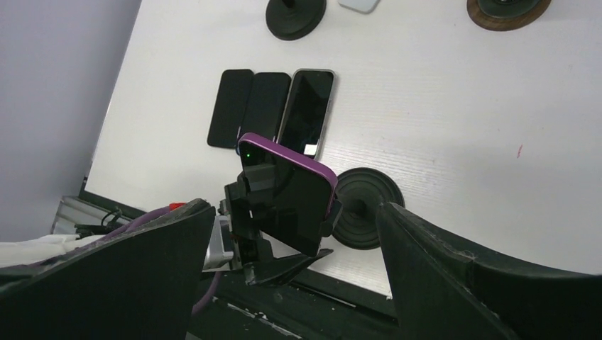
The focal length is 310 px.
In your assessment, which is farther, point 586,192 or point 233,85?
point 233,85

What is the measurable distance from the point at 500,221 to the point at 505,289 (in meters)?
0.36

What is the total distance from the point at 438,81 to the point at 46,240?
0.57 m

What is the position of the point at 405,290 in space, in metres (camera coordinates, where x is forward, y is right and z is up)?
(0.110, 0.039, -0.044)

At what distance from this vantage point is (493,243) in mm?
358

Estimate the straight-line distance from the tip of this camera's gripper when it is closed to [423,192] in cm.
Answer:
30.1

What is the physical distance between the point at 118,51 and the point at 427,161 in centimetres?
78.7

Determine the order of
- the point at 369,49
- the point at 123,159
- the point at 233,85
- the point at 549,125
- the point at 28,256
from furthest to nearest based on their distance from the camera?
the point at 123,159 > the point at 233,85 > the point at 369,49 > the point at 549,125 > the point at 28,256

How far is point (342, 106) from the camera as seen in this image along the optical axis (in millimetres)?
468

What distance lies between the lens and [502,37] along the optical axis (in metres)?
0.39

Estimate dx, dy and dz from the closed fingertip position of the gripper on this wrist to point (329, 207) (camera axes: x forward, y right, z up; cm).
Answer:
(8.3, 2.5, -1.1)

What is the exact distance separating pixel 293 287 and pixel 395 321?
5.78 inches

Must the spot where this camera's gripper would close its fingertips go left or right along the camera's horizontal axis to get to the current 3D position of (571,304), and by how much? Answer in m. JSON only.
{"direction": "right", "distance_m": 0.045}

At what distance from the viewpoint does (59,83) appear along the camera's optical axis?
673 millimetres

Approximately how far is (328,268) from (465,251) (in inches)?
14.56

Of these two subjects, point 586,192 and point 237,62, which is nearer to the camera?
point 586,192

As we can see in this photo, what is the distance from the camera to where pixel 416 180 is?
406mm

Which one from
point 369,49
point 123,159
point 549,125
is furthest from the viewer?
point 123,159

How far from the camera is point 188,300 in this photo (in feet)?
0.39

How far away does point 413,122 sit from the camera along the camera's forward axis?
0.42 metres

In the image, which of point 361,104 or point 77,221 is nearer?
point 361,104

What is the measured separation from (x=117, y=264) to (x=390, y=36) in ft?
1.57

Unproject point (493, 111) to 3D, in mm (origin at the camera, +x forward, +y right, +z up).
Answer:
(382, 245, 72)

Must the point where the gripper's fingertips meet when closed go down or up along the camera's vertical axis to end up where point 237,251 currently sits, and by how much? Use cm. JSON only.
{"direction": "down", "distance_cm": 7.0}

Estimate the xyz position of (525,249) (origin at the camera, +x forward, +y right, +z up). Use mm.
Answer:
(344, 258, -92)

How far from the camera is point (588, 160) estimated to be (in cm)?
33.6

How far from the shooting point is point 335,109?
473 millimetres
